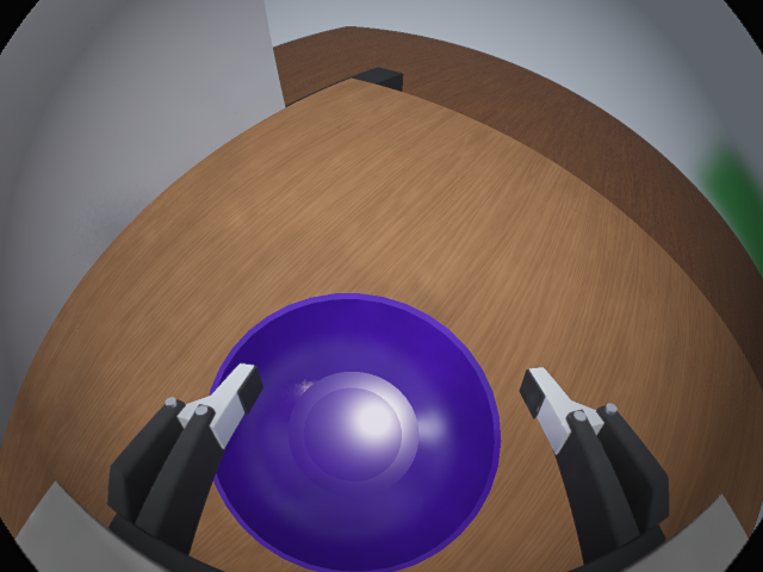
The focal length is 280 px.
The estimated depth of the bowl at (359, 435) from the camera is 13 cm.
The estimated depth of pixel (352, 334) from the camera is 14 cm.
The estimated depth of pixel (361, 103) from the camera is 28 cm.
